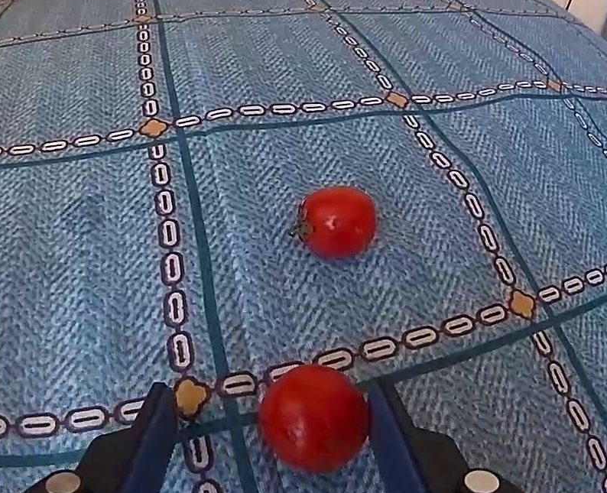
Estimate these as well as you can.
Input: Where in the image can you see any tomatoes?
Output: (336, 221)
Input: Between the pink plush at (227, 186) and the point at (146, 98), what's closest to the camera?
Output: I don't see the pink plush anywhere in the frame.
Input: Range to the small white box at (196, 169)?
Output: This photo doesn't show any small white box.
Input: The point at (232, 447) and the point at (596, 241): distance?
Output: Roughly 18.4 cm in a straight line.
